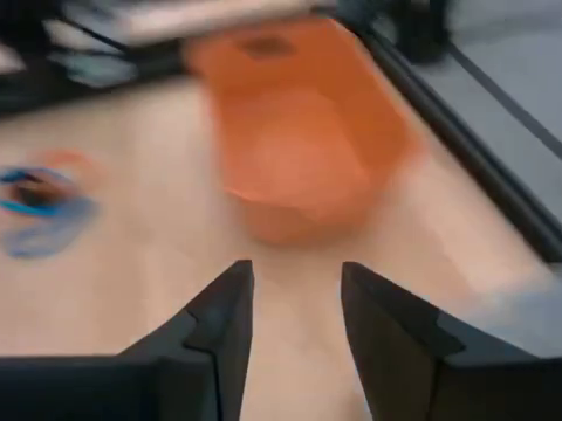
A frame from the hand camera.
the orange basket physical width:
16.4 centimetres
